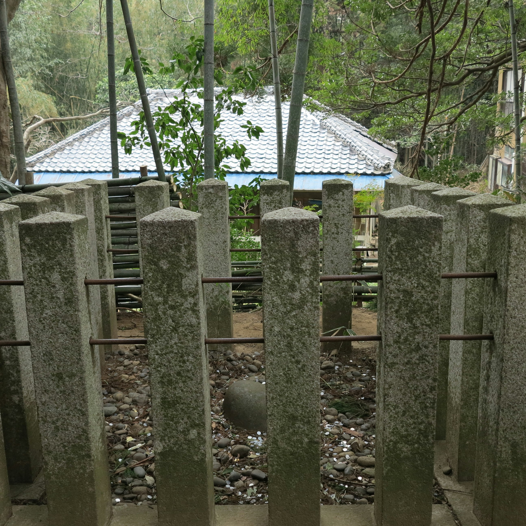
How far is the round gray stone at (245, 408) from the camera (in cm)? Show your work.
Endpoints: (248, 380), (248, 430)
Physical size: about 31.1 cm
Apparent size = 430 - 380 = 50 px
Focal length: about 590 px
Depth = focal length * physical size / apparent size = 590 * 31.1 / 50 = 367.0 cm
